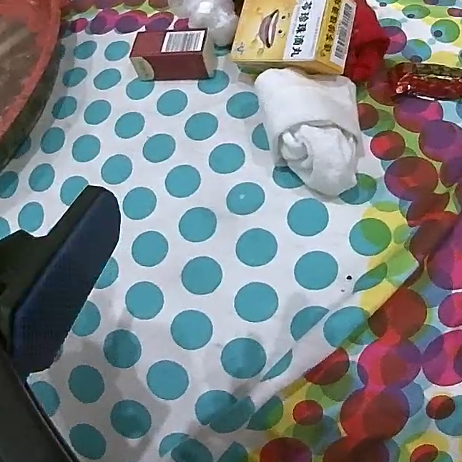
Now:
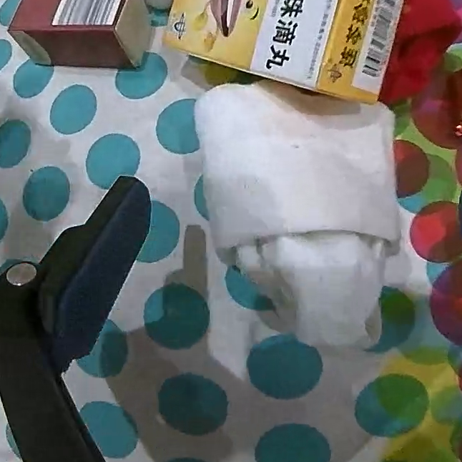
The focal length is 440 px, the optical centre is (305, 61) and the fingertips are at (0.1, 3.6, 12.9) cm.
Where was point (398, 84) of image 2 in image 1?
[356, 70]
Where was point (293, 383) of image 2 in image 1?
[313, 227]
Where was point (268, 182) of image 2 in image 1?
[296, 104]
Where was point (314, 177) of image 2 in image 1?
[317, 101]
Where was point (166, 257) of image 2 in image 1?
[238, 169]
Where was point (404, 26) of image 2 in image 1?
[355, 39]
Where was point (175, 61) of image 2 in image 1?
[233, 73]
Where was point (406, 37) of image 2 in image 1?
[357, 45]
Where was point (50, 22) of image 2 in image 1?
[160, 50]
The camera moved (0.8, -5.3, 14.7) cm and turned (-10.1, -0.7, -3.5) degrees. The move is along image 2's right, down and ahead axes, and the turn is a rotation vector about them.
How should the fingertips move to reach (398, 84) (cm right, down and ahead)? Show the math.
In image 1: (356, 70)
Lens distortion: small
Without the rotation = (356, 70) rotated by (10.1, 0.7, 3.5) degrees = (364, -5)
Parallax in y = -5 - 84 = -89 px
Pixels from centre = -5 - 61 = -66 px
Depth = (focal length × move down - pixels from centre × move ahead) / parallax = (440 × (-5.3) - (-66) × 14.7) / (-89) = (-2332 - (-970.2)) / (-89) = -1361.8 / (-89) = 15.3 cm
Right of the camera = (x - centre x) × depth / focal length = (398 - 305) × 15.3 / 440 = 3.2 cm
Down from the camera = (y - centre y) × depth / focal length = (84 - 61) × 15.3 / 440 = 0.8 cm
From the fingertips = (right, down, depth) - fingertips = (3.2, 0.8, 15.3) - (0.1, 3.6, 12.9) = (3.1, -2.8, 2.4) cm
Between the fingers? no
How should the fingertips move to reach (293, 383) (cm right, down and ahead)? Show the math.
In image 1: (313, 227)
Lens distortion: too large to triangulate
Depth ≈ 11.8 cm
Right of the camera ≈ -0.4 cm
Down from the camera ≈ 10.8 cm
From the fingertips = (right, down, depth) - fingertips = (-0.4, 10.8, 11.8) - (0.1, 3.6, 12.9) = (-0.5, 7.2, -1.1) cm
Between the fingers? no
